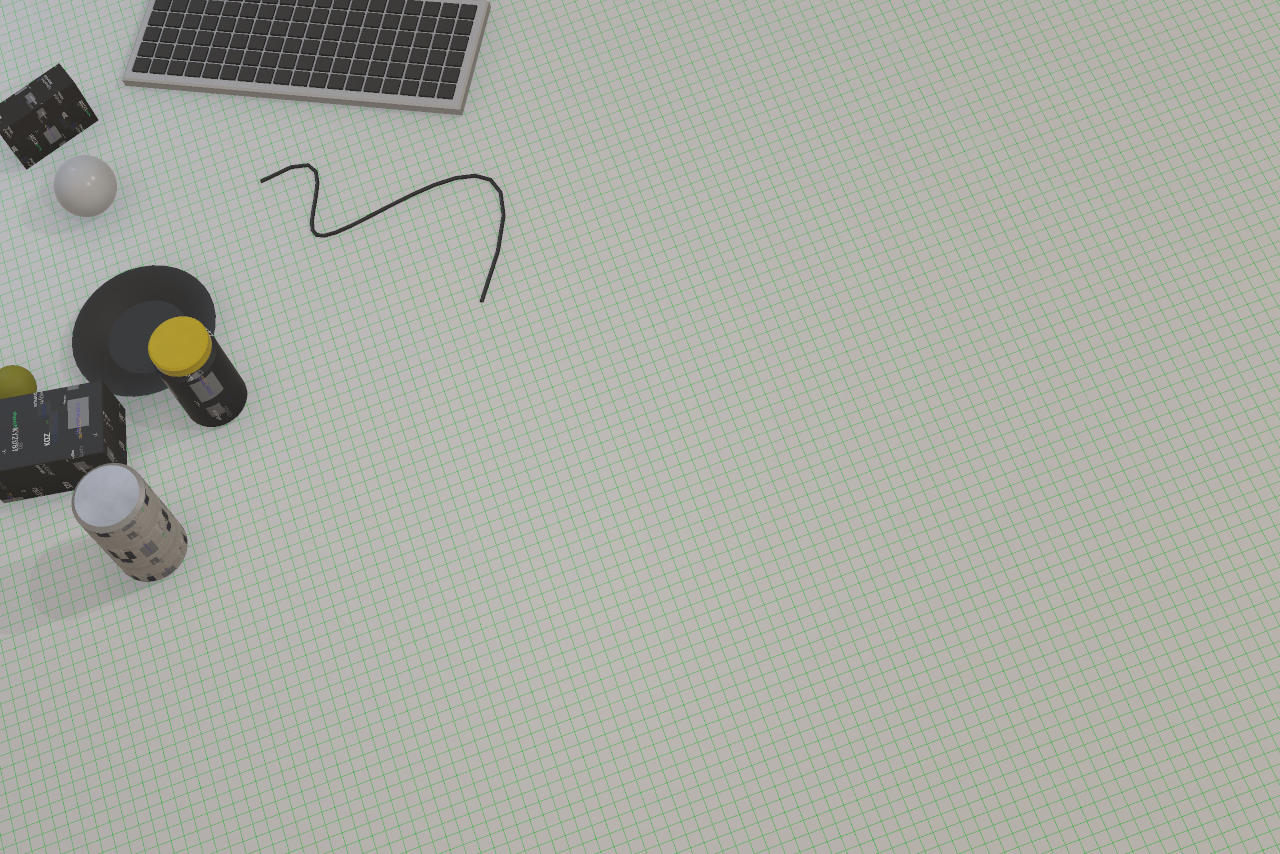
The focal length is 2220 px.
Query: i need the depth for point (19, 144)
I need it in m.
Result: 2.19
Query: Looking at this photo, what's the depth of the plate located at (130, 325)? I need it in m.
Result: 2.12
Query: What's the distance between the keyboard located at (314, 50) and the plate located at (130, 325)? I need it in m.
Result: 0.34
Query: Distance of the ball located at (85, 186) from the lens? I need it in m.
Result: 2.14
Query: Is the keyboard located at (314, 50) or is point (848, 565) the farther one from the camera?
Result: keyboard located at (314, 50)
